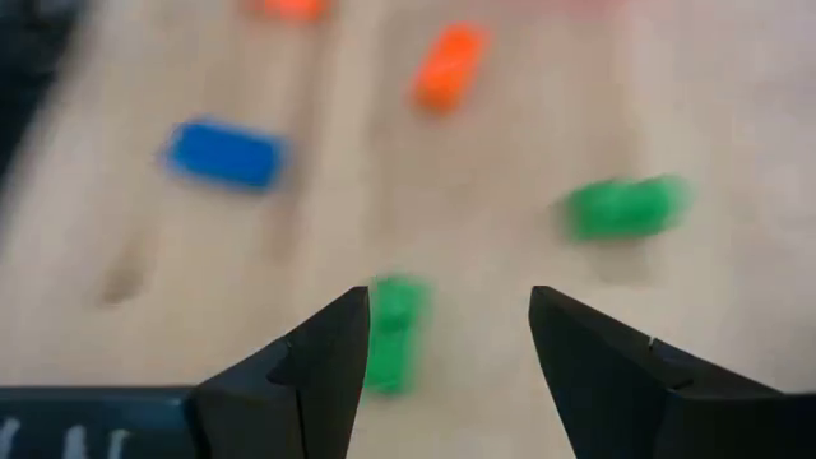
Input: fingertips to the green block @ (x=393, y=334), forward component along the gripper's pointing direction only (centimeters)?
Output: 8.8
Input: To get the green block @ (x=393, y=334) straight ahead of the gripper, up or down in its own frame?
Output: down
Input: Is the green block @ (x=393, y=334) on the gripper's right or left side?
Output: left
